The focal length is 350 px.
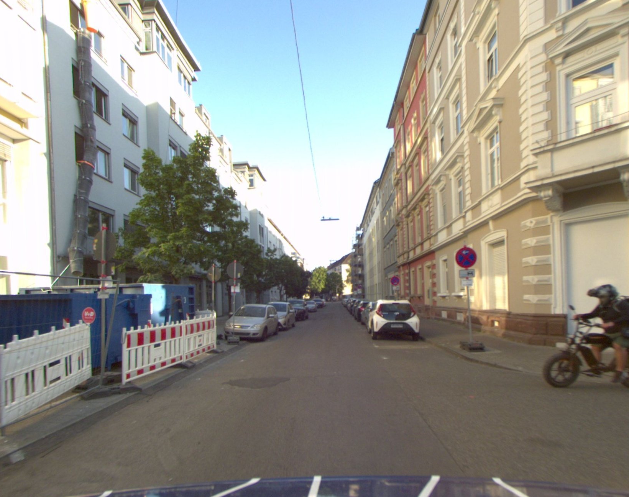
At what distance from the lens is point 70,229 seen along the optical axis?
14834mm

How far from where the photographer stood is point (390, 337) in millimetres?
14361

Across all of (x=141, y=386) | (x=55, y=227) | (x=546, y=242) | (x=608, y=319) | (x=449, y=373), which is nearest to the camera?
(x=608, y=319)

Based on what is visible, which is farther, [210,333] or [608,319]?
[210,333]

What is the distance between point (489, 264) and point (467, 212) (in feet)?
8.99

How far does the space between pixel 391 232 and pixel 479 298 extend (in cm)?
2357

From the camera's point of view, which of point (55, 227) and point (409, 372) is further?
point (55, 227)

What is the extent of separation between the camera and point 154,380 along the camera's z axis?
7187 millimetres

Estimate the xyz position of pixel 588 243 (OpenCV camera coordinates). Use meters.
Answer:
(7.10, -0.08, 9.04)

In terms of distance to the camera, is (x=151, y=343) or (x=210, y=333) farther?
(x=210, y=333)

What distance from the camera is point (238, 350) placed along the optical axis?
11751mm

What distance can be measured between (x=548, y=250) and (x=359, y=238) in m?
69.2

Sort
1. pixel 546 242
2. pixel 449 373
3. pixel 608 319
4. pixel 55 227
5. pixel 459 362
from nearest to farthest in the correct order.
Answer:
pixel 608 319 < pixel 449 373 < pixel 459 362 < pixel 546 242 < pixel 55 227

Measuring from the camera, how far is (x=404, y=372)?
7573 mm

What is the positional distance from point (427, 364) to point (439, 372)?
1.07 meters

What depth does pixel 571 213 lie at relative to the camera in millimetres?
9203

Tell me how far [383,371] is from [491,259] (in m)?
7.60

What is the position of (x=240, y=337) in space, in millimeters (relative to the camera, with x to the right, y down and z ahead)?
(-2819, 3411, 12989)

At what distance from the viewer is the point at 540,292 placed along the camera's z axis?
9541 millimetres

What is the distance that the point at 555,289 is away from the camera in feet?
30.2

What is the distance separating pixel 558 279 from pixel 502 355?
2.58 m

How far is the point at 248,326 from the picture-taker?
13.1 meters

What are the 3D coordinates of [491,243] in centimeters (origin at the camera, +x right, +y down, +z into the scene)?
(635, -14, 1254)
